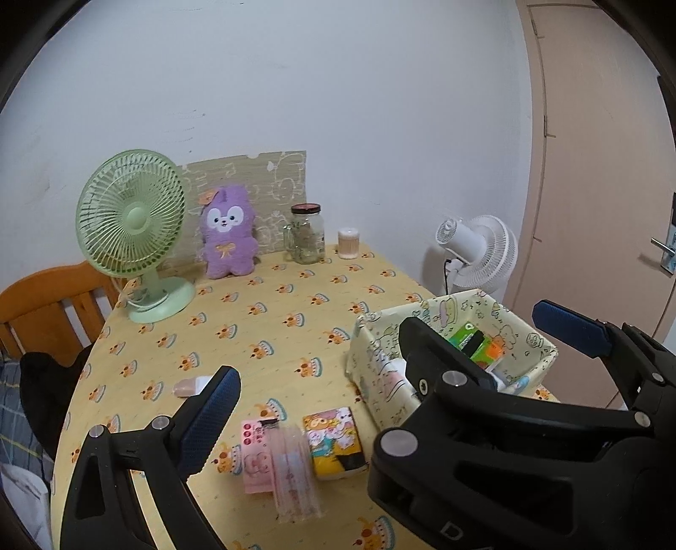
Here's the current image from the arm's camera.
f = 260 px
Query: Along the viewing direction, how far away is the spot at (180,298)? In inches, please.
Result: Approximately 18.4 in.
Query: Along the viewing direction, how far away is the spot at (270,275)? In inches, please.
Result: Approximately 23.0 in.
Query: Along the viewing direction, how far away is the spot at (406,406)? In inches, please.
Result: Approximately 7.2 in.
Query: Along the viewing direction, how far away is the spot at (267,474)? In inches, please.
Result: Approximately 7.8 in.
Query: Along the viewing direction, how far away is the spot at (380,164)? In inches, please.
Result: Approximately 27.4 in.
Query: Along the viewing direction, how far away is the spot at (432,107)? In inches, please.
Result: Approximately 25.6 in.
